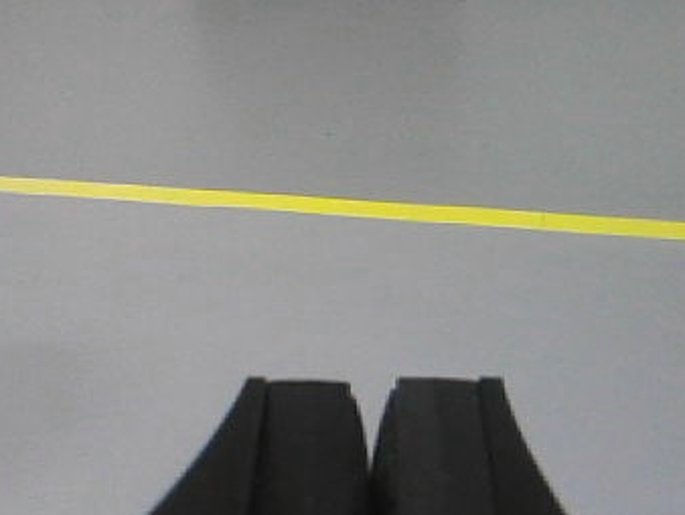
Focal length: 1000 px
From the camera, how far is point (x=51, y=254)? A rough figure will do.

6 feet.

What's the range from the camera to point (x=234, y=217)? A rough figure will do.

Roughly 6 feet.

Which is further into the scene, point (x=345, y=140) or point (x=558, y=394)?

The more distant is point (x=345, y=140).

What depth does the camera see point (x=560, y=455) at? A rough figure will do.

4 feet from the camera.

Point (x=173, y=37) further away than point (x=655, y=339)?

yes

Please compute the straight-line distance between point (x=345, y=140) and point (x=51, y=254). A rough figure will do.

They're about 2 feet apart.

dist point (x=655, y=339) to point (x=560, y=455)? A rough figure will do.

About 1 foot, straight-line.

